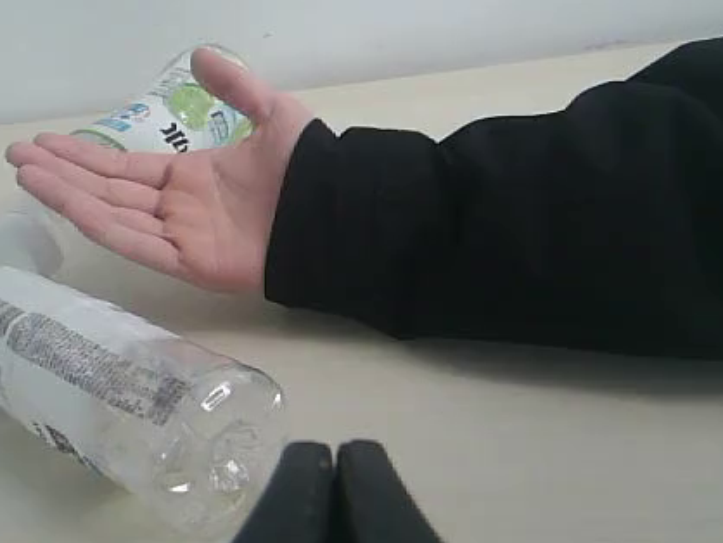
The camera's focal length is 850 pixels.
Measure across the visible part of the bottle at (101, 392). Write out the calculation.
Physical size ≈ 5.9 cm
Edge pixels: (72, 456), (135, 317)
Apparent size = √((135 − 72)² + (456 − 317)²) = 153 px
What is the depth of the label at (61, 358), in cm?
34.2
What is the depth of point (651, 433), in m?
0.343
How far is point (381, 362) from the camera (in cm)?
40.0
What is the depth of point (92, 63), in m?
0.688
